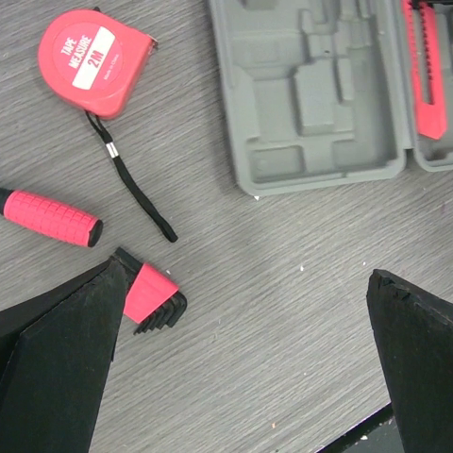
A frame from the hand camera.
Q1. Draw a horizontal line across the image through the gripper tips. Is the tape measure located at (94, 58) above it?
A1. Yes.

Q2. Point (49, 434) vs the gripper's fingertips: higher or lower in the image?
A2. In the image, point (49, 434) appears lower than the gripper's fingertips.

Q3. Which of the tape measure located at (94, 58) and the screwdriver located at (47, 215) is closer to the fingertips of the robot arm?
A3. Should be the screwdriver.

